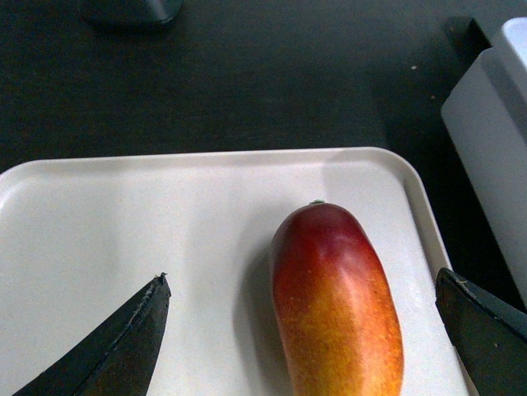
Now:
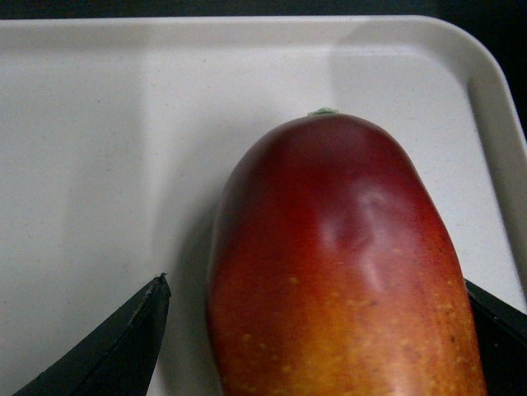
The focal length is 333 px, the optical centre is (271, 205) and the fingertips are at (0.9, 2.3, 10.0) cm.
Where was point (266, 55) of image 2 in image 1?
[286, 169]
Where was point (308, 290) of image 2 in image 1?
[315, 274]
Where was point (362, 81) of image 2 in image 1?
[341, 181]
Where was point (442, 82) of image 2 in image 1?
[388, 180]
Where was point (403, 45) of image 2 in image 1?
[364, 162]
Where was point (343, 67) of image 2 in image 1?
[330, 173]
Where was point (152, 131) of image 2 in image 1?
[226, 210]
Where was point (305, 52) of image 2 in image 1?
[308, 167]
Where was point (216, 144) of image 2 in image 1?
[260, 217]
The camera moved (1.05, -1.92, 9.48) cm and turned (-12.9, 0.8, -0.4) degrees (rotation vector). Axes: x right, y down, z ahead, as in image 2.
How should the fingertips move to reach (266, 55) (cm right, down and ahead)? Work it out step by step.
Same point in image 1: (286, 169)
Lens distortion: small
With the camera's turn undone = (286, 169) rotated by (12.9, -0.8, 0.4) degrees = (283, 90)
Disparity in y = 90 − 55 = 35 px
Pixels from centre = 90 − 205 = -115 px
Depth = (focal length × move down − pixels from centre × move ahead) ÷ disparity = (333 × (-1.92) − (-115) × 9.48) ÷ 35 = (-639.36 − (-1090.2)) ÷ 35 = 450.84 ÷ 35 = 12.9 cm
Right of the camera = (x − centre x) × depth ÷ focal length = (266 − 271) × 12.9 ÷ 333 = -0.2 cm
Down from the camera = (y − centre y) × depth ÷ focal length = (55 − 205) × 12.9 ÷ 333 = -5.8 cm
Offset = (right, down, depth) − fingertips = (-0.2, -5.8, 12.9) − (0.9, 2.3, 10.0) = (-1.1, -8.1, 2.9) cm
Between the fingers? no
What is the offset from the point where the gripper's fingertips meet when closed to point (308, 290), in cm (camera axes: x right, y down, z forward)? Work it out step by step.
Same point in image 1: (315, 274)
Lens distortion: small
With the camera's turn undone = (315, 274) rotated by (12.9, -0.8, 0.4) degrees = (309, 198)
Disparity in y = 198 − 290 = -92 px
Pixels from centre = 198 − 205 = -7 px
Depth = (focal length × move down − pixels from centre × move ahead) ÷ disparity = (333 × (-1.92) − (-7) × 9.48) ÷ (-92) = (-639.36 − (-66.36)) ÷ (-92) = -573 ÷ (-92) = 6.2 cm
Right of the camera = (x − centre x) × depth ÷ focal length = (308 − 271) × 6.2 ÷ 333 = 0.7 cm
Down from the camera = (y − centre y) × depth ÷ focal length = (290 − 205) × 6.2 ÷ 333 = 1.6 cm
Offset = (right, down, depth) − fingertips = (0.7, 1.6, 6.2) − (0.9, 2.3, 10.0) = (-0.2, -0.7, -3.8) cm
Between the fingers? no
